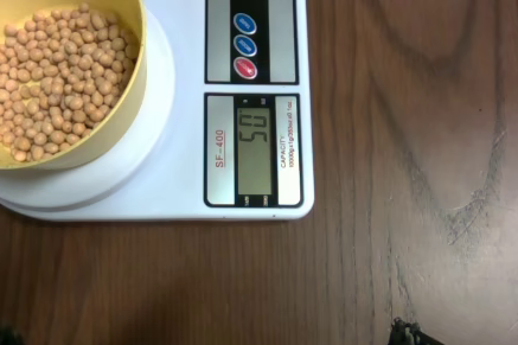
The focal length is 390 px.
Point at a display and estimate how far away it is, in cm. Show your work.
Position in the image: (255, 134)
Opposite edges: (254, 108), (254, 195)
Size in the image = 195 - 108 = 87 px
Physical size ≈ 5.1 cm
Depth = focal length * physical size / size in the image = 390 * 5.1 / 87 = 22.9 cm
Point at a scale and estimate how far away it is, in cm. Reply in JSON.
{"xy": [208, 160], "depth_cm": 21.6}
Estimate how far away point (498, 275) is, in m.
0.20
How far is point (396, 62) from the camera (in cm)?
23.5
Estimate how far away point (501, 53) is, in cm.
22.8
